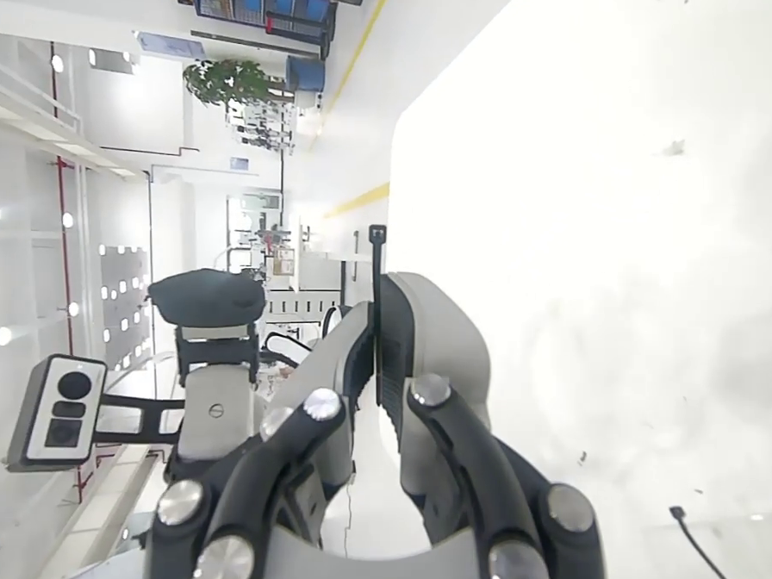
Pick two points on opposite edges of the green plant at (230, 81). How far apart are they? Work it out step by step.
Real size ≈ 121.8 cm
Endpoints: (185, 84), (281, 79)
Size in pixels = √((281 - 185)² + (84 - 79)²) = 96 px
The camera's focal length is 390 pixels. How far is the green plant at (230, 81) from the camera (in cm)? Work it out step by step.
Depth = focal length × real size / size in pixels = 390 × 121.8 / 96 = 494.8 cm
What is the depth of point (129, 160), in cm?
626.4
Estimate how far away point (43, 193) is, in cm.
560.4
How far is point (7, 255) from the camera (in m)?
5.000
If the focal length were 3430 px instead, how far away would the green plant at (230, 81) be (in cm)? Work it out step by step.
Depth = focal length × real size / size in pixels = 3430 × 121.8 / 96 = 4351.8 cm
